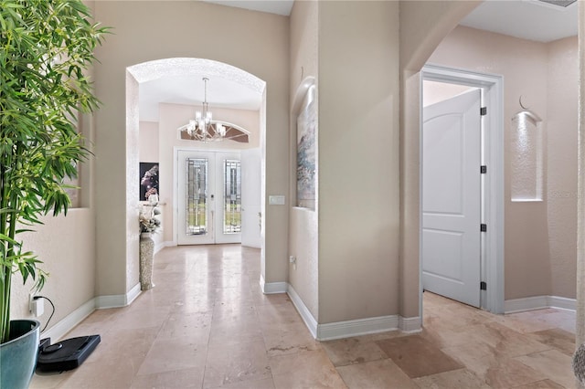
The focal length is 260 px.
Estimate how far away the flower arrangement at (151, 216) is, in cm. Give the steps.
Edge pixels: (150, 204), (150, 233)
Real size ≈ 37.8 cm
Size in pixels = 233 - 204 = 29 px
Distance = focal length · real size / size in pixels = 260 · 37.8 / 29 = 338.9 cm
